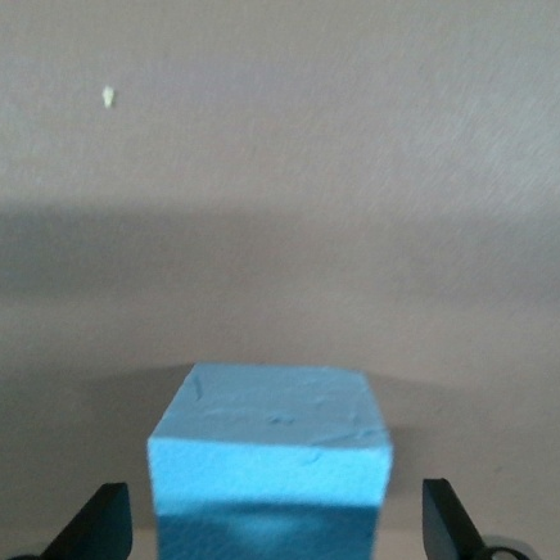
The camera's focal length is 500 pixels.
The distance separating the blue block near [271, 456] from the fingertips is 46 millimeters.
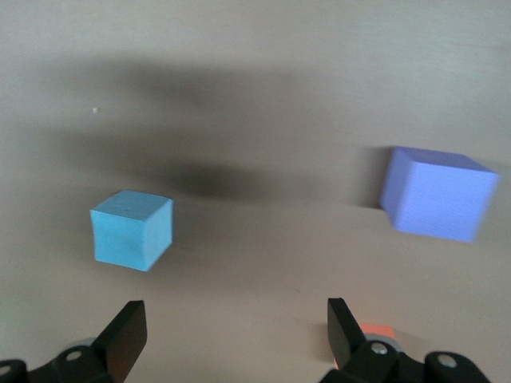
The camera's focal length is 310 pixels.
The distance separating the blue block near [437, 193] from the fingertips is 182 millimeters.
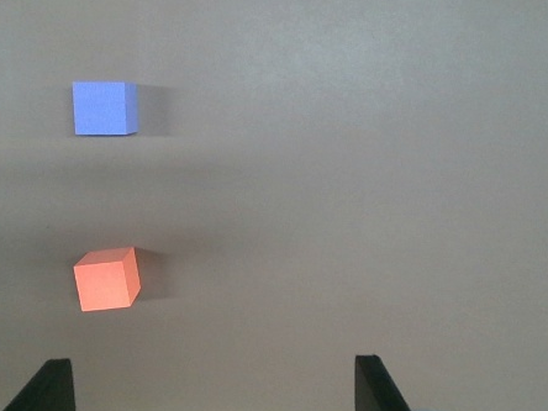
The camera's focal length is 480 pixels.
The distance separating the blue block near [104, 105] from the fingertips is 443 millimeters.
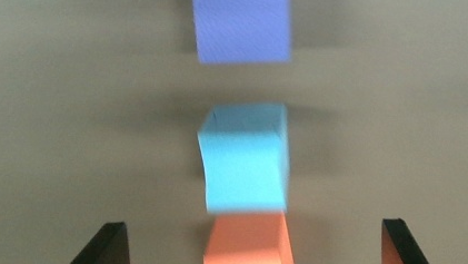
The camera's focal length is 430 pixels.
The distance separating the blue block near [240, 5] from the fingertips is 155 millimeters.
